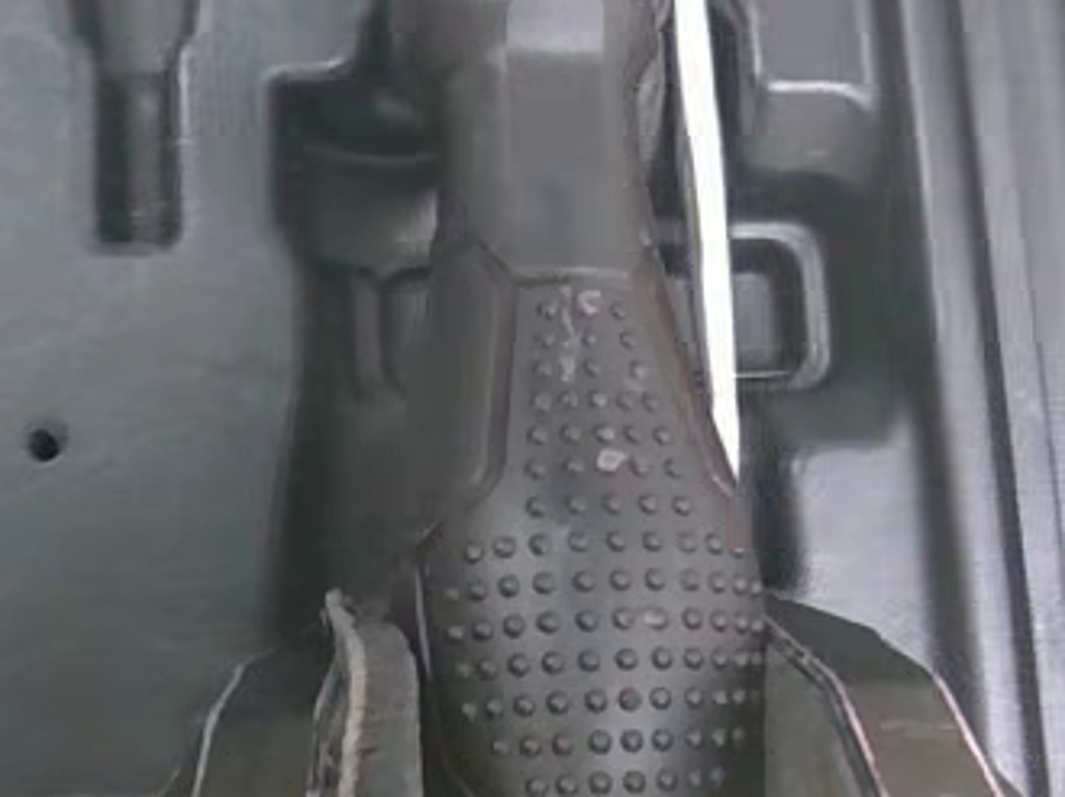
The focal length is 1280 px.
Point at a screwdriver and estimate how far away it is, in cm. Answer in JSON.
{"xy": [585, 559], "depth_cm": 7.7}
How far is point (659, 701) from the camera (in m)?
0.076
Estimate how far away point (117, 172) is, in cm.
11.7
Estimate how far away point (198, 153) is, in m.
0.116
